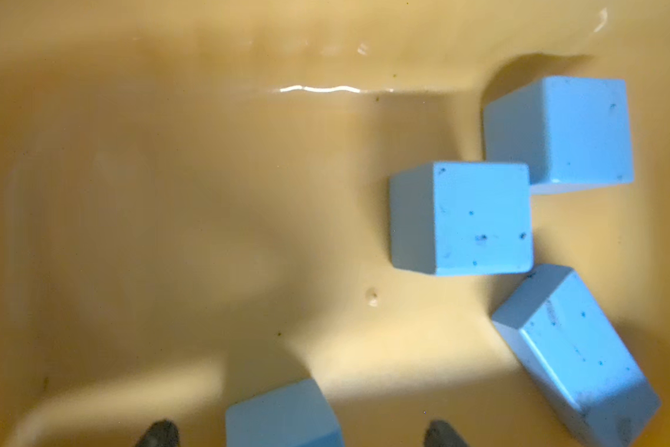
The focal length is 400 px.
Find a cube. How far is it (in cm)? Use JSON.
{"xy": [555, 329], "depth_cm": 13.1}
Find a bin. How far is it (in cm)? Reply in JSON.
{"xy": [99, 74], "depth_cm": 11.5}
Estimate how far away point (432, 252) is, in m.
0.109
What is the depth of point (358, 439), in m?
0.133
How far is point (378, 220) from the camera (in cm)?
13.5
